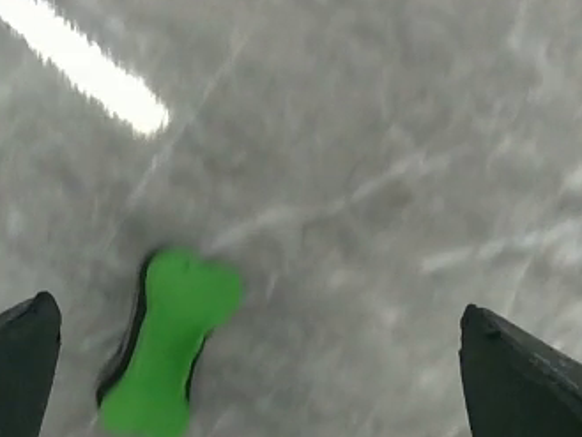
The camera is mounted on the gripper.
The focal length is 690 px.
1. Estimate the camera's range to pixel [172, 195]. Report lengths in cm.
Roughly 27.5 centimetres.
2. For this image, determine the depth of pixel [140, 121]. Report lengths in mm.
Its depth is about 269 millimetres.
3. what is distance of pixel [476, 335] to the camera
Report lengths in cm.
Roughly 13.7 centimetres from the viewpoint.
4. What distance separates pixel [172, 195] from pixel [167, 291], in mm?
I'd say 39 millimetres.
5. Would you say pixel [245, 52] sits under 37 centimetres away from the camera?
Yes
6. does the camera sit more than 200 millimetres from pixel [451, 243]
Yes
